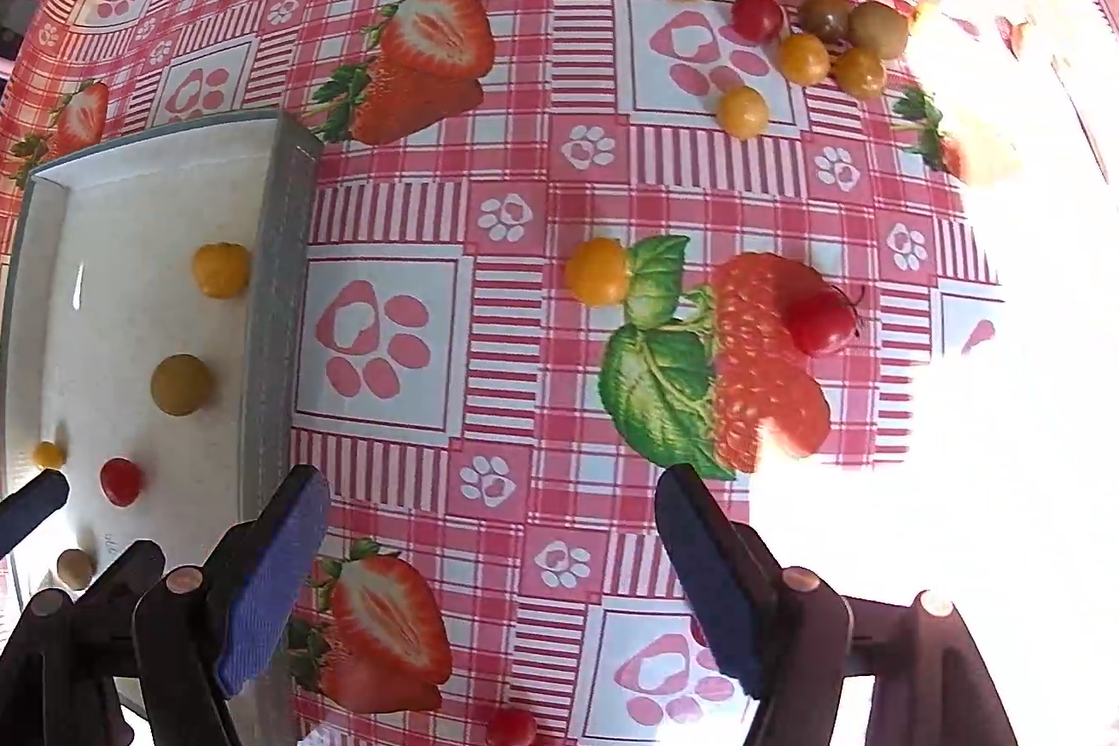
What does the yellow tomato at [596, 272] measure across?
2.0 centimetres
Length of the straight line joining the yellow tomato at [596, 272] and the red tomato at [757, 18]?
12.4 centimetres
In this picture, how far from the camera is the yellow tomato at [596, 272]?
16.0 centimetres
